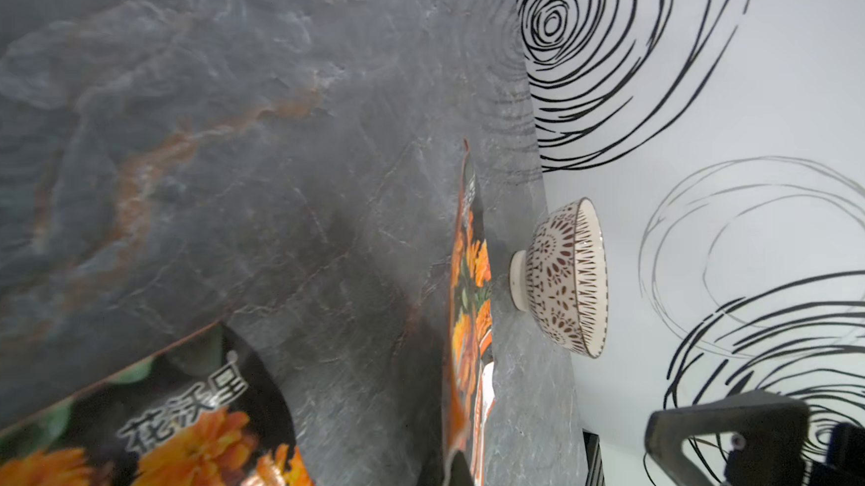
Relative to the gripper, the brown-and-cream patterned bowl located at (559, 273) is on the right.
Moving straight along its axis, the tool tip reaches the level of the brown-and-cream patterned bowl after five inches.
